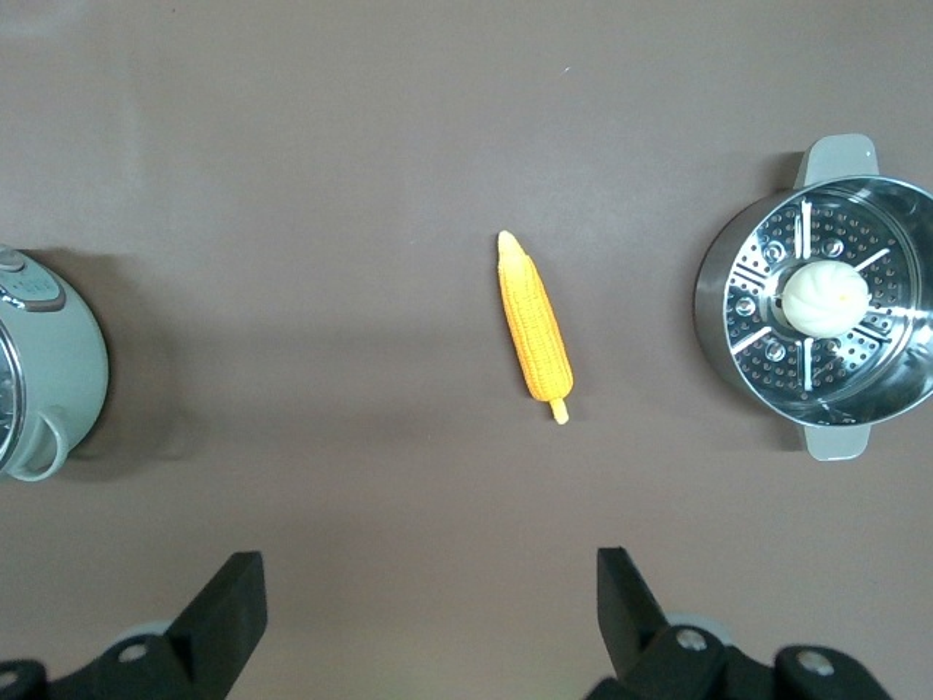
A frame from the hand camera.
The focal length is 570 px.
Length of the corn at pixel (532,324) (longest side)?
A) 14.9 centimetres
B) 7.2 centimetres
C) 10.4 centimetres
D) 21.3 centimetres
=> D
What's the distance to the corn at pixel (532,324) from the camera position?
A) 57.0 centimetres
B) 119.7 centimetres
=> A
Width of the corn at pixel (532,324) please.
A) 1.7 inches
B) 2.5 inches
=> A
